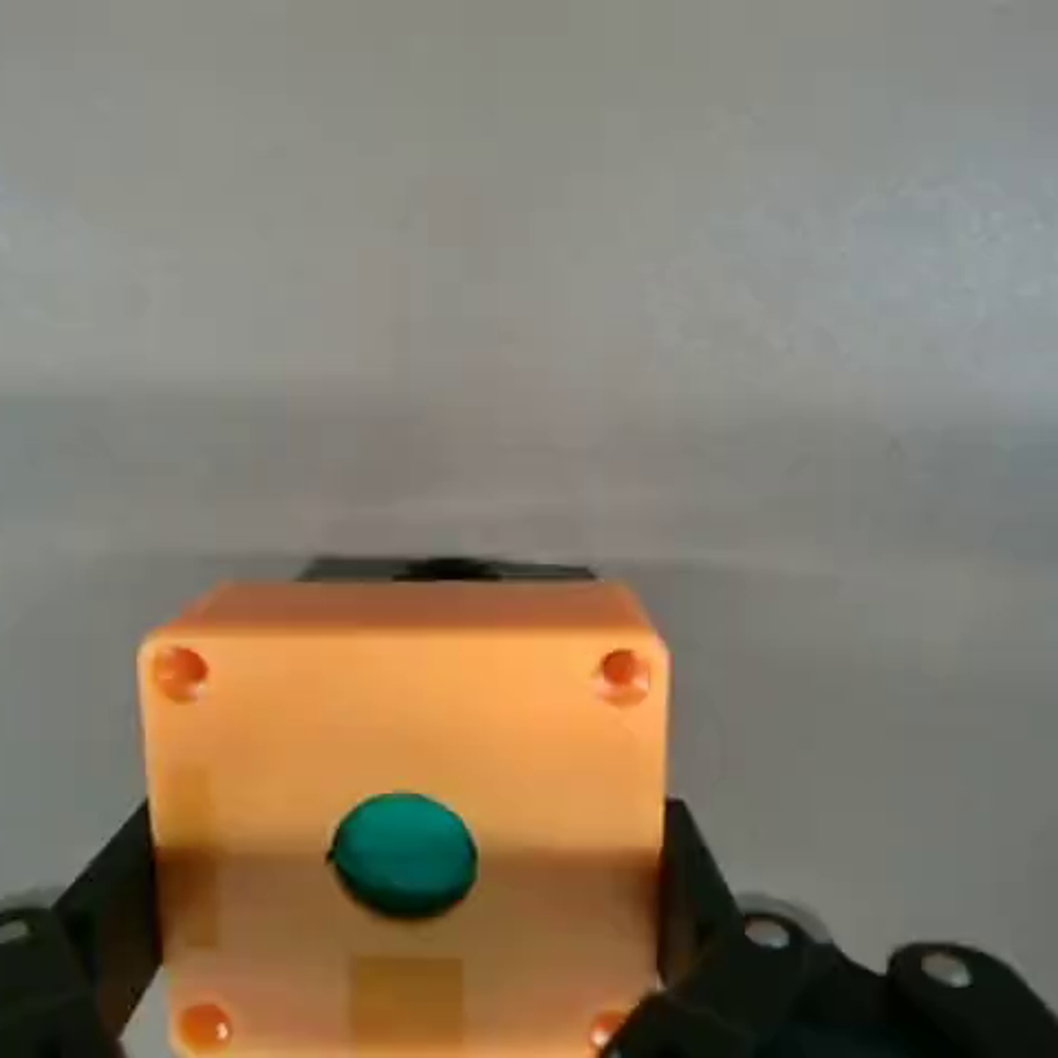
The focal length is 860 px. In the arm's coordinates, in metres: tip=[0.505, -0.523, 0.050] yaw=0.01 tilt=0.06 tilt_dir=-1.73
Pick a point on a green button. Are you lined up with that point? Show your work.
Green button: at (402, 849)
Spot straight below the gripper: (421, 818)
Offset right in the picture ≈ -0.001 m
Offset up in the picture ≈ 0.008 m, after correcting for the viewing angle (in raw pixels, the point is below the landing spot)
Picture right, in the arm's axes = (cos(yaw), sin(yaw)) = (cos(0.01), sin(0.01)) = (1.000, 0.010)
Picture up, in the arm's axes = (-sin(yaw), cos(yaw)) = (-0.010, 1.000)
Move = offset right · picture right + offset up · picture up = -0.001 · (1.000, 0.010) + 0.008 · (-0.010, 1.000) = (-0.001, 0.008) m
New position = tip + move = (0.505, -0.523) + (-0.001, 0.008) = (0.504, -0.515) m
Length of the move = √((-0.001)² + 0.008²) = 0.008 m
Lined up (within 0.02 m)? 0.008 < 0.02, so yes
